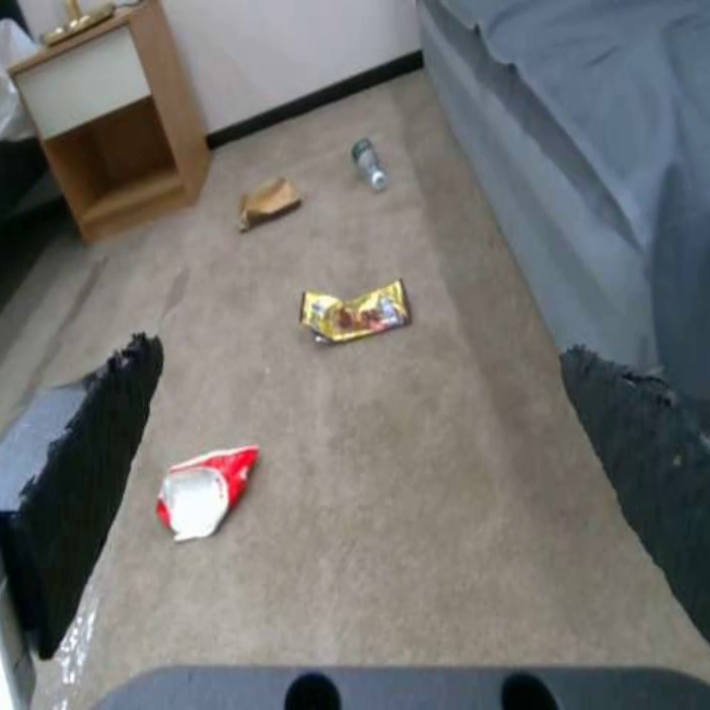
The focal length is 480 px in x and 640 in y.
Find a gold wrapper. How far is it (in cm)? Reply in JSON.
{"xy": [339, 321], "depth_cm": 88.8}
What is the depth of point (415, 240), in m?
1.019
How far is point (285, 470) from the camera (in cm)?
72.7
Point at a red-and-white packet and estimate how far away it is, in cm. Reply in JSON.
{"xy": [201, 486], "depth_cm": 70.8}
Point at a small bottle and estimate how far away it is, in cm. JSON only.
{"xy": [363, 151], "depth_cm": 125.0}
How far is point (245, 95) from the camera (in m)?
1.777
